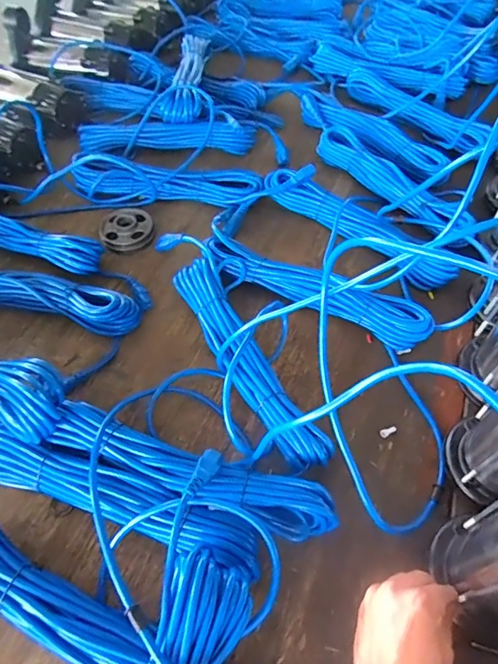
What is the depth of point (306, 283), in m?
0.648
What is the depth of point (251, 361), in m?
0.571
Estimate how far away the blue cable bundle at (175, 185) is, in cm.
82.2
